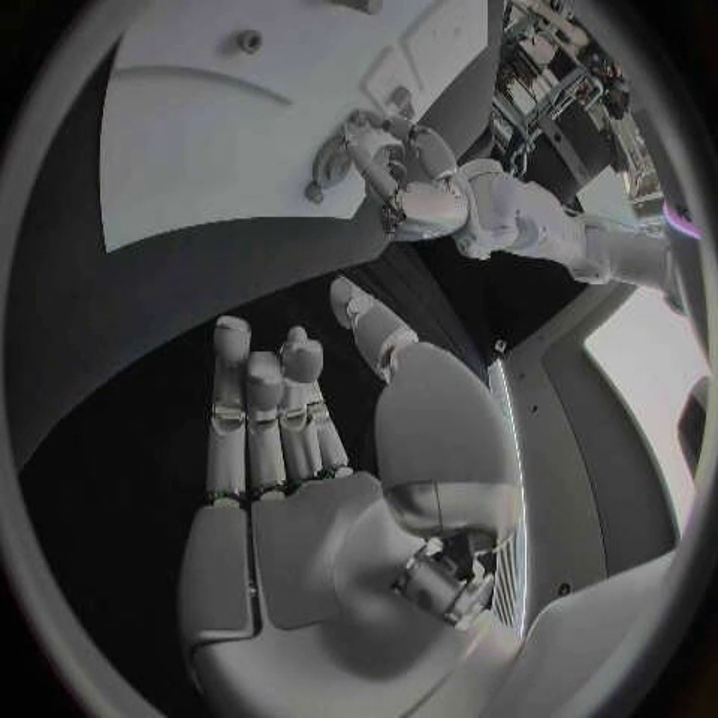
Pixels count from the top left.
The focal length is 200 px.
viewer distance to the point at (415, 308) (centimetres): 219.0
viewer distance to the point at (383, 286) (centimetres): 188.6
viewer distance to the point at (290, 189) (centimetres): 20.5
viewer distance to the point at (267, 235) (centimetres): 24.5
